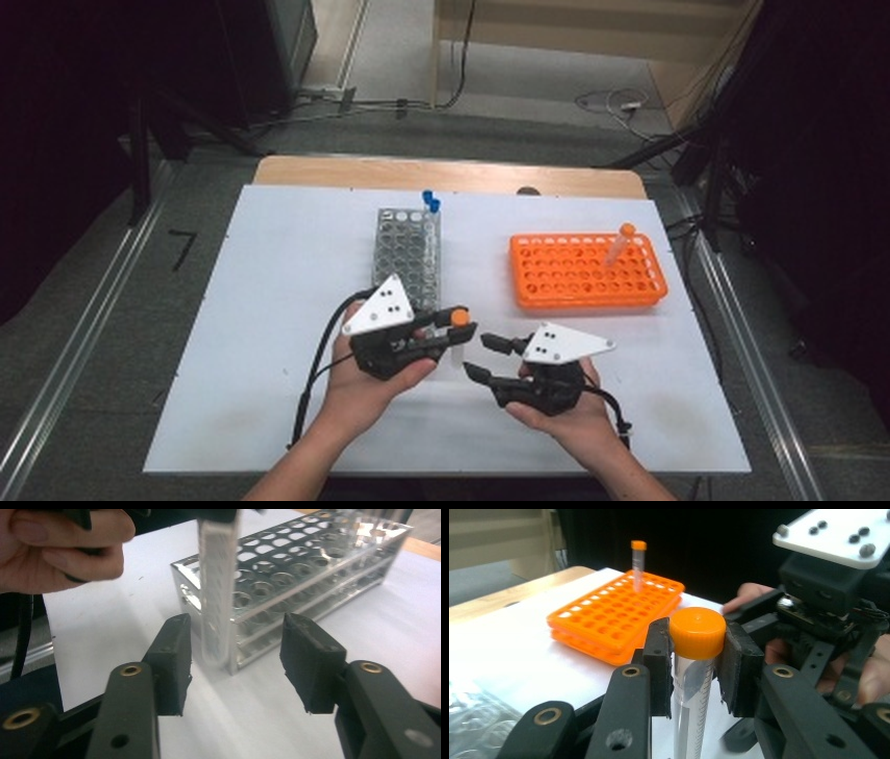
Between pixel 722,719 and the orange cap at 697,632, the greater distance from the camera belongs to pixel 722,719.
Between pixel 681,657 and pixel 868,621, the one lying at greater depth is pixel 868,621.
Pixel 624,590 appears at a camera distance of 401 mm.
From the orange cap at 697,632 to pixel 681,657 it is 14 mm.
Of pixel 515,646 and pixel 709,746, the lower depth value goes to pixel 709,746.
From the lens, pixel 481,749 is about 138 mm away.
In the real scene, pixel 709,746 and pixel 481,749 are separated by 194 mm, point to point.
